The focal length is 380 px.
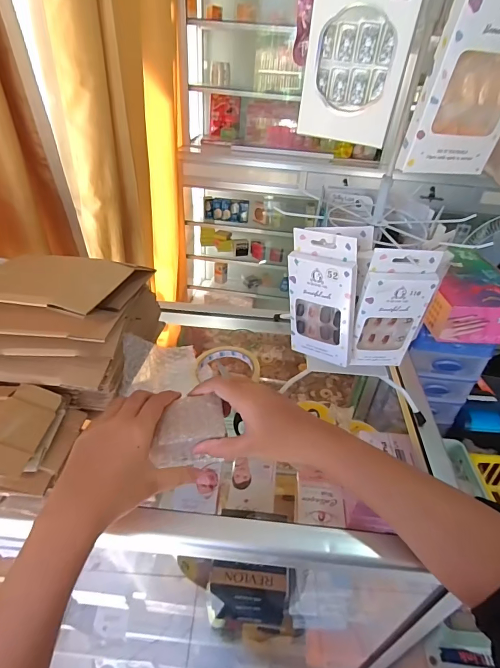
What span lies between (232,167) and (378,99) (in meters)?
1.586

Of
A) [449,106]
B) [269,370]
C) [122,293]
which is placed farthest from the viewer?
[269,370]

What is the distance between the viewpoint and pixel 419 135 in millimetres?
260

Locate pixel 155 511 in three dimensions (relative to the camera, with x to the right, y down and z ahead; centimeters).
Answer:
(-10.0, 18.8, 39.7)

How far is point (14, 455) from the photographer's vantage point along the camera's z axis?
0.353 meters

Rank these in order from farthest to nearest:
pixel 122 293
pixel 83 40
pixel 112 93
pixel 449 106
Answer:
1. pixel 112 93
2. pixel 83 40
3. pixel 122 293
4. pixel 449 106

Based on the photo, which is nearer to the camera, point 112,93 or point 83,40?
point 83,40

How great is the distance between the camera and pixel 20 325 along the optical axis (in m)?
0.442

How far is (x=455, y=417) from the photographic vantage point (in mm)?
714

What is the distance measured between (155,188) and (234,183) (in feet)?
1.539

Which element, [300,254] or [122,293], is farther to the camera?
[122,293]

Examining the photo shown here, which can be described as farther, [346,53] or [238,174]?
[238,174]

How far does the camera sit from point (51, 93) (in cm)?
95.0

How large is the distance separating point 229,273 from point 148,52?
1.047 meters

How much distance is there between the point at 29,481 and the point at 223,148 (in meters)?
1.660

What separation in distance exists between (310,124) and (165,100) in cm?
128.1

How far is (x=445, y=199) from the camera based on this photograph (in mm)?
1631

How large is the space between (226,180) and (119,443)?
1.651 meters

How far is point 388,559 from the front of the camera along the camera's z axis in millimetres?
346

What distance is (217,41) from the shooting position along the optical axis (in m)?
1.758

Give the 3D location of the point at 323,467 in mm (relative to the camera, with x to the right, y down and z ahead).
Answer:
(72, 130, 366)

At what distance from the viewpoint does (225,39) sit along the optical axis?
5.731ft

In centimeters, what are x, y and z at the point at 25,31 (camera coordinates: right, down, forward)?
(-53.5, -71.9, 89.4)
